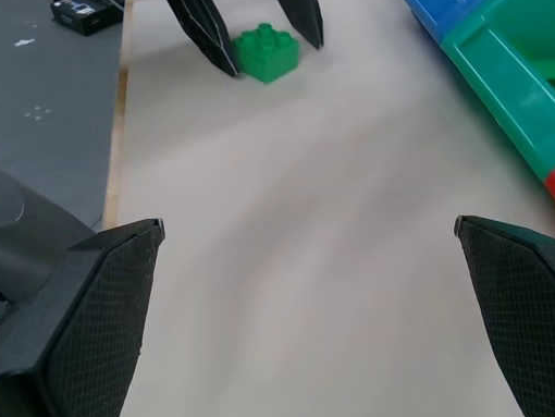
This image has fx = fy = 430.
Depth estimate for the green block @ <267, 54>, please. (in meters) Reply in plain English. The green block @ <267, 54> has a depth from the camera of 0.265 meters.
Depth estimate for the spot at pixel <263, 210>, please. (in meters) Reply in plain English. The spot at pixel <263, 210> has a depth from the camera of 0.211 meters.
Depth estimate for the spot at pixel <245, 346>, please. (in meters) Reply in plain English. The spot at pixel <245, 346> has a depth from the camera of 0.164 meters.
Depth estimate for the spot at pixel <159, 99>, please. (in meters) Reply in plain English. The spot at pixel <159, 99> has a depth from the camera of 0.267 meters.
